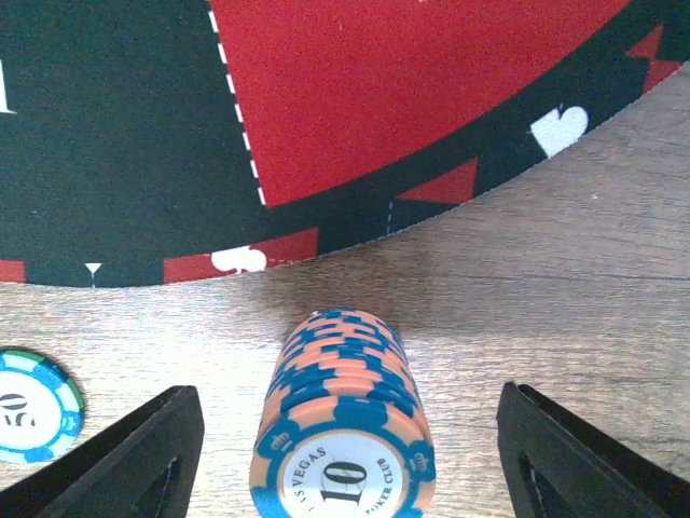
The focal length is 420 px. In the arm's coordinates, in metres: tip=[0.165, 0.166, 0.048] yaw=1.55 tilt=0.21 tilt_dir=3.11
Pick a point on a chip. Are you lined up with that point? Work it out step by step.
Chip: at (41, 404)
Where the gripper would land: (349, 410)
Gap right in the image ≈ -0.099 m
Gap up in the image ≈ -0.020 m
Image right, in the arm's axes = (cos(yaw), sin(yaw)) = (cos(1.55), sin(1.55)) = (0.021, 1.000)
Image up, in the arm's axes = (-sin(yaw), cos(yaw)) = (-1.000, 0.021)
Move = gap right × image right + gap up × image up = -0.099 × (0.021, 1.000) + (-0.020) × (-1.000, 0.021) = (0.018, -0.099) m
Target = tip + move = (0.165, 0.166) + (0.018, -0.099) = (0.183, 0.067) m
Distance to move = √(0.018² + (-0.099)²) = 0.101 m
Lined up (within 0.02 m)? 0.101 ≥ 0.02, so no
